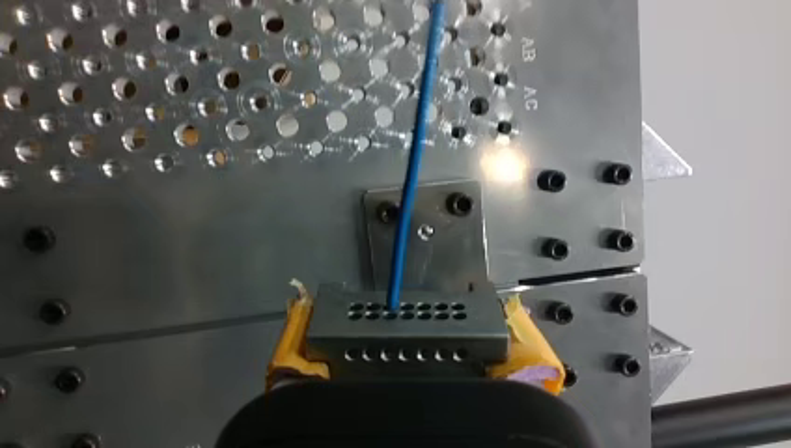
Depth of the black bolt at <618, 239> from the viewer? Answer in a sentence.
It's roughly 248 mm from the lens.
